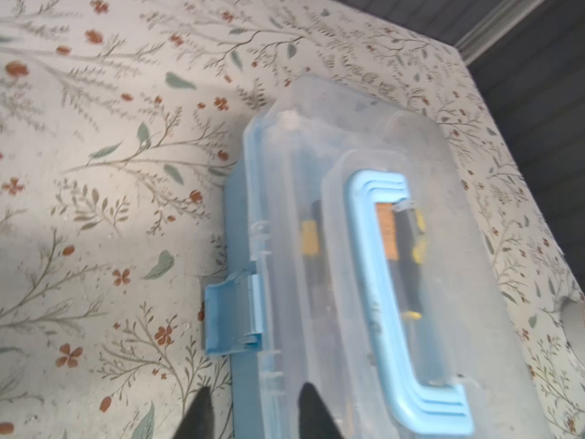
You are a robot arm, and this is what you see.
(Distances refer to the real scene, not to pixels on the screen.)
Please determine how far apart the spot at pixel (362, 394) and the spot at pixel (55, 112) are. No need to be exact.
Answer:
About 28cm
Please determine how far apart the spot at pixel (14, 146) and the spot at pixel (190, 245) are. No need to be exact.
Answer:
About 14cm
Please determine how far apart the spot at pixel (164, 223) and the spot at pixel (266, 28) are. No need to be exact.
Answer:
About 30cm
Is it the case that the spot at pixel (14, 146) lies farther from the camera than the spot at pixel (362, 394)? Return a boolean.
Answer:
True
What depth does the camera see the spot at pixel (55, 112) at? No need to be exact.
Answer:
About 22cm
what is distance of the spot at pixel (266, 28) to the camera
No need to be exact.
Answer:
About 41cm
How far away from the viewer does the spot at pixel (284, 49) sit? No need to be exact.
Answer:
About 41cm
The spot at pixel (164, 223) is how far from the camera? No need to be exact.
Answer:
About 23cm
